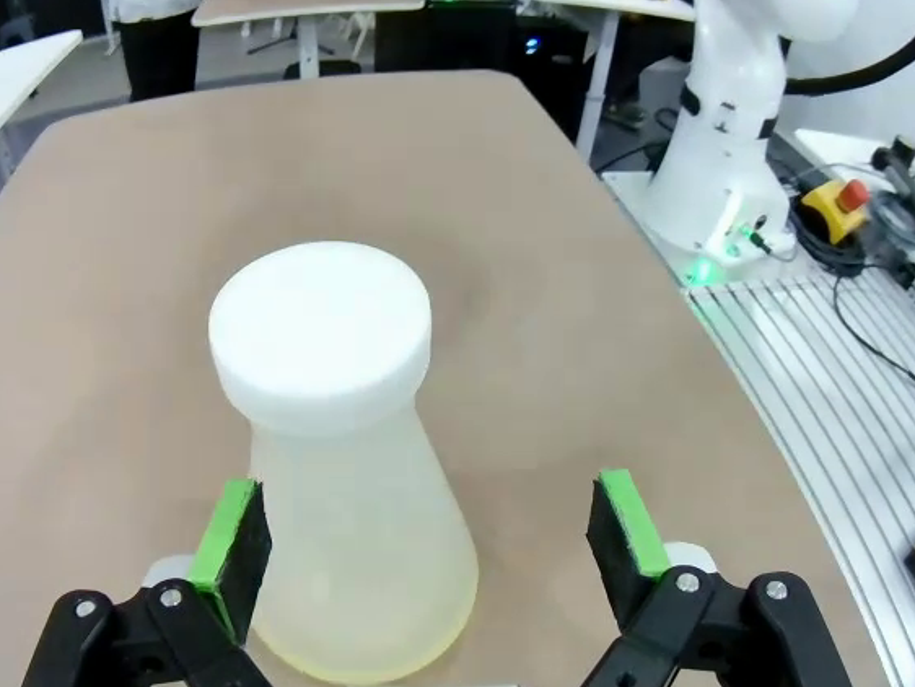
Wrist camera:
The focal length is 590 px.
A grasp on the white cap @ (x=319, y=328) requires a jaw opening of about 0.047 m.
